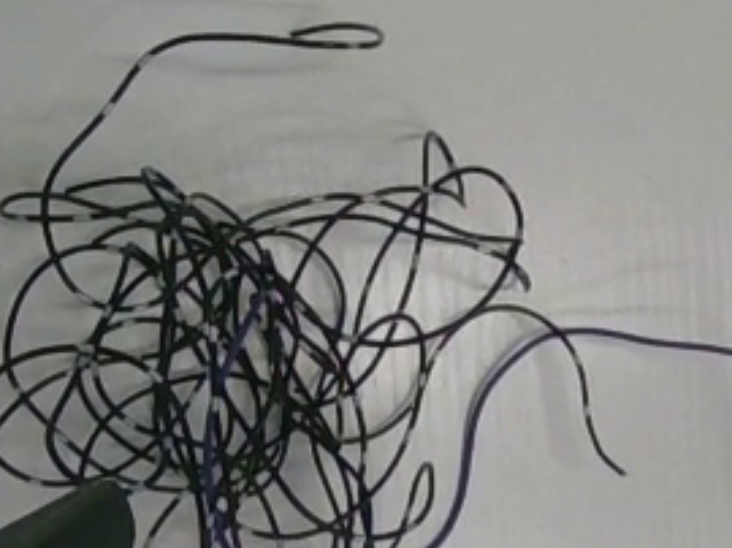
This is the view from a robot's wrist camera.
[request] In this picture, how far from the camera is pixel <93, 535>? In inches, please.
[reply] 5.3 inches
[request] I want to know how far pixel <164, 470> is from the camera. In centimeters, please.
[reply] 25.6 centimeters
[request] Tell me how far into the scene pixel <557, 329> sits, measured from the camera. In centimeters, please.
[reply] 28.8 centimeters
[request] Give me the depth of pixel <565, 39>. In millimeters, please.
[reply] 292 millimeters
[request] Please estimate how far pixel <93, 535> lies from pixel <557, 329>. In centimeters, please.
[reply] 17.7 centimeters
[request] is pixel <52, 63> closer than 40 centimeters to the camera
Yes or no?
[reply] Yes
